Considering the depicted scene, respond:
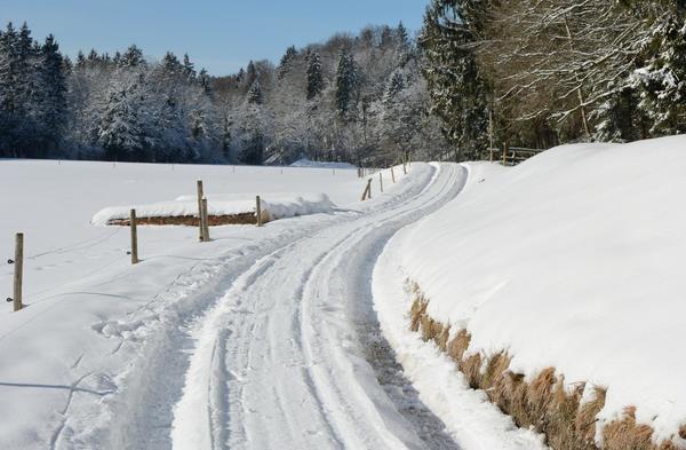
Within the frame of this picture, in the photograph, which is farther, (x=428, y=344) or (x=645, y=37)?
(x=645, y=37)

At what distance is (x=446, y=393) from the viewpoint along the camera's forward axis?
230 inches

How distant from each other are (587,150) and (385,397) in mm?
8608

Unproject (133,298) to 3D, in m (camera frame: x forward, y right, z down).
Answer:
(9.56, -3.35, 1.17)

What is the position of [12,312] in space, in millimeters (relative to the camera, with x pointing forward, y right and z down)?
(9297, -5142, 1350)

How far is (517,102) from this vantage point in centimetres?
2433

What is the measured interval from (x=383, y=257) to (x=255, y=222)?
9311mm

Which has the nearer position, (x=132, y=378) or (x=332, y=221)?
(x=132, y=378)

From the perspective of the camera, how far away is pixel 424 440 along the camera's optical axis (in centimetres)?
507

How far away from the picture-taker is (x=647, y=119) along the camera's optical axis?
23219 millimetres

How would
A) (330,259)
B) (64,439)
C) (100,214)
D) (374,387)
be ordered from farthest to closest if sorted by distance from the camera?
(100,214) → (330,259) → (374,387) → (64,439)

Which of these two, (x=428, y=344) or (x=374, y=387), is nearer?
(x=374, y=387)

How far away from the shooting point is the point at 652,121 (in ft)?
73.5

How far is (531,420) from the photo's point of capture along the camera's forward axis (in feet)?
16.0

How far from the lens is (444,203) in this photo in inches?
1037

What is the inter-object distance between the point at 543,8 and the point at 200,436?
729 inches

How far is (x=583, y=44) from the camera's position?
19625 millimetres

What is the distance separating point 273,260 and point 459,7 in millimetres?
29790

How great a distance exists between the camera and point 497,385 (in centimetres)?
537

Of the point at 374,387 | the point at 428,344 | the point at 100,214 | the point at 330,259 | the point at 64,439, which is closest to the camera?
the point at 64,439

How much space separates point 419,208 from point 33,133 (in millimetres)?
62389

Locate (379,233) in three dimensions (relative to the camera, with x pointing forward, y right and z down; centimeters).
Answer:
(1756, 106, 23)

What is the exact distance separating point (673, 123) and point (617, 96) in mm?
6484
